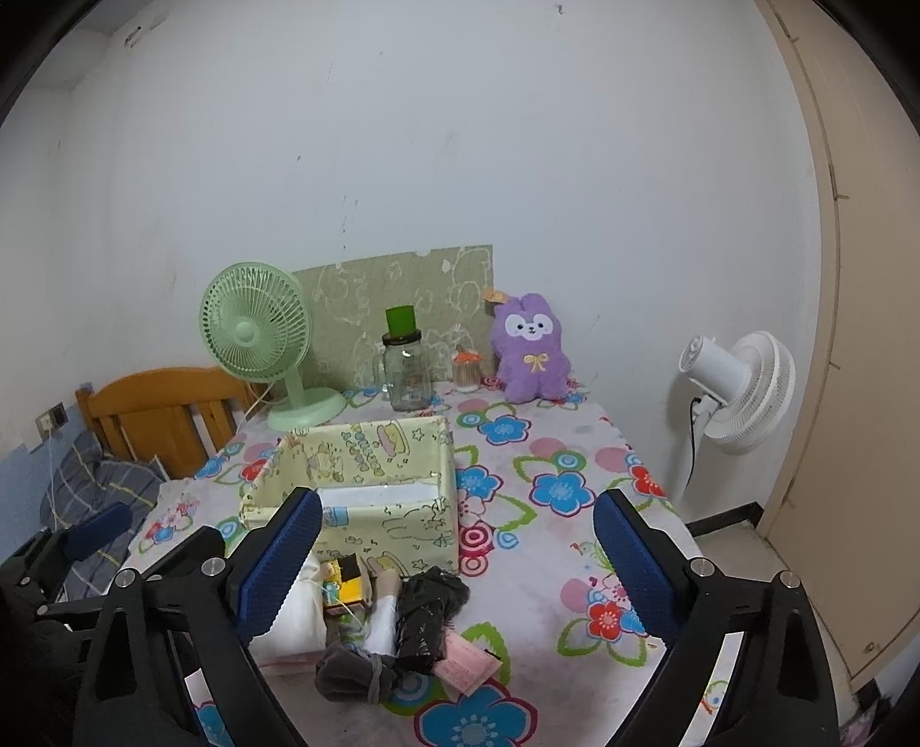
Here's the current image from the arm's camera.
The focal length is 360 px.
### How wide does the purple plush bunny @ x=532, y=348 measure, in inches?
5.1 inches

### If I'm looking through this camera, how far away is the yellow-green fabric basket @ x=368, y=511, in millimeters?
266 millimeters

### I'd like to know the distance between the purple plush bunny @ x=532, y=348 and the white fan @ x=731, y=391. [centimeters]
45.3 centimeters

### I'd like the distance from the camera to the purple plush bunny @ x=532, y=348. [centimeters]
62.7 centimeters

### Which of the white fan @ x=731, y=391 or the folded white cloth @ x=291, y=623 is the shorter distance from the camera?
The folded white cloth

